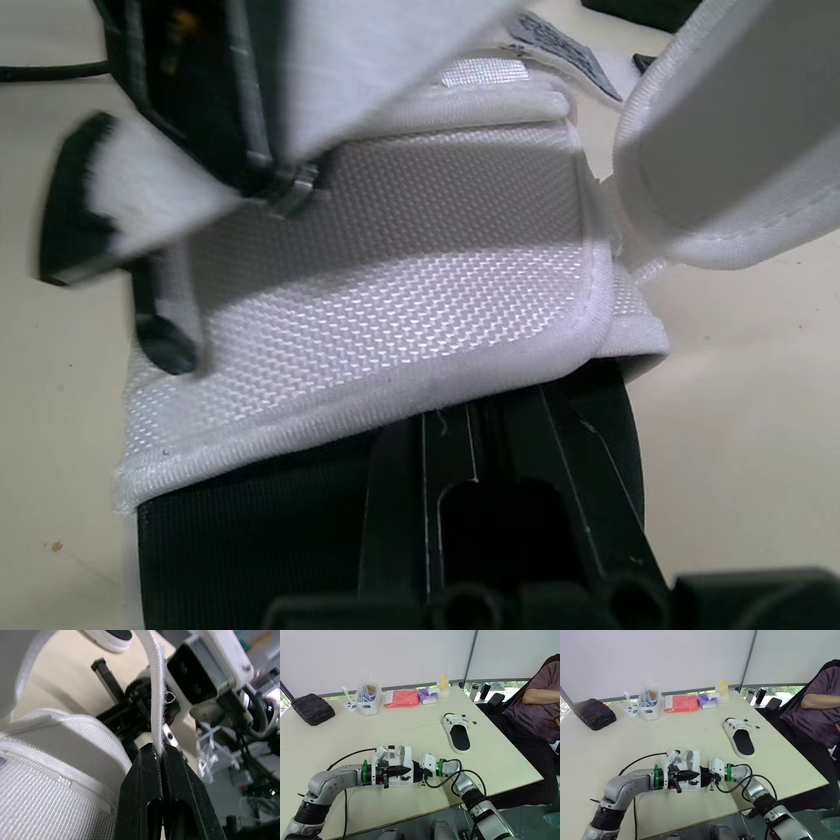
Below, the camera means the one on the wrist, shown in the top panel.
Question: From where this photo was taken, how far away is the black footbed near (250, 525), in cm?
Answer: Somewhere near 7.9cm.

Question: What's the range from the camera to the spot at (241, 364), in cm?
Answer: I'd say 7.8cm.

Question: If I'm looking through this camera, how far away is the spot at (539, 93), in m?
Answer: Roughly 0.105m from the viewpoint.

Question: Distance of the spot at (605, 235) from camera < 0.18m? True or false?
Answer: True.

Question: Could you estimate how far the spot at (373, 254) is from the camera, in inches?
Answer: It's roughly 3.3in from the lens.

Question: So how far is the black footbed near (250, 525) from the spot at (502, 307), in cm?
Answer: Approximately 5.1cm.

